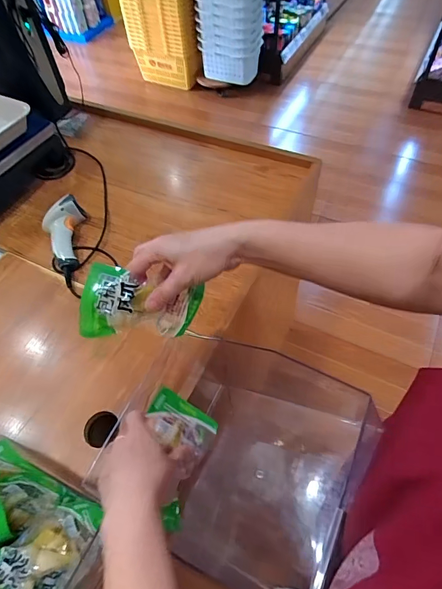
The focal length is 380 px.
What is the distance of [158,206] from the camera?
2.724 ft

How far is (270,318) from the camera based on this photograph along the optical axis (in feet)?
4.749

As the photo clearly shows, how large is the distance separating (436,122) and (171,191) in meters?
2.104

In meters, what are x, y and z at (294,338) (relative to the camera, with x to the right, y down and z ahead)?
(0.283, 0.167, 1.449)

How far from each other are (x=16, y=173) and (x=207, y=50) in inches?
78.85

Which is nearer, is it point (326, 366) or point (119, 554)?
point (119, 554)

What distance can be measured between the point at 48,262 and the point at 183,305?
44.6 cm

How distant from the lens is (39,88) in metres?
0.904

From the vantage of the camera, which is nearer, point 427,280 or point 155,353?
point 427,280

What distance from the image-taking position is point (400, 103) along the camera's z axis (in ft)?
7.790

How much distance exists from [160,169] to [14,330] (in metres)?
0.482

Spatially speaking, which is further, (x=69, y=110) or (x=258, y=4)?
(x=258, y=4)

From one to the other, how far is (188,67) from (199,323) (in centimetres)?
240.5

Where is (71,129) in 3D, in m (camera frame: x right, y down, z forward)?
(-0.404, -0.447, 1.021)

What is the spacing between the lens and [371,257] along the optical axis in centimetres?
34.3

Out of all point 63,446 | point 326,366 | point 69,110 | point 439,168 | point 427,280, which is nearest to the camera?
point 427,280

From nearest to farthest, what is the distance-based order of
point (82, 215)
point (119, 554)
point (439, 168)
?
point (119, 554), point (82, 215), point (439, 168)

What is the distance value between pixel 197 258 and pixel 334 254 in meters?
0.127

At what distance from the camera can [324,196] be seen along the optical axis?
1892 mm

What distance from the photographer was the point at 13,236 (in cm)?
79.3

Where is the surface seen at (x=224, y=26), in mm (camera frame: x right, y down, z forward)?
(21, -1612, 2267)

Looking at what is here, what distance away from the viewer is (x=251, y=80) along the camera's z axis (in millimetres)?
2406

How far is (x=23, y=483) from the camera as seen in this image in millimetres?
402
